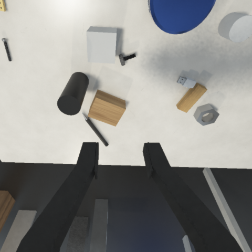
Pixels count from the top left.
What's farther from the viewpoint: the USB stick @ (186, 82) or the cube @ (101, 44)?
USB stick

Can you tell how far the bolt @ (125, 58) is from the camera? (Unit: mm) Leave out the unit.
283

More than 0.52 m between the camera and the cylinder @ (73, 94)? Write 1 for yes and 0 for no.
0

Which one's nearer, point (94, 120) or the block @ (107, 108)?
block @ (107, 108)

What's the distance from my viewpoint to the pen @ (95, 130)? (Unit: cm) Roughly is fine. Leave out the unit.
39

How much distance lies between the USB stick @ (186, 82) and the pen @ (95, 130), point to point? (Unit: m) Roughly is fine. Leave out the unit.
0.21

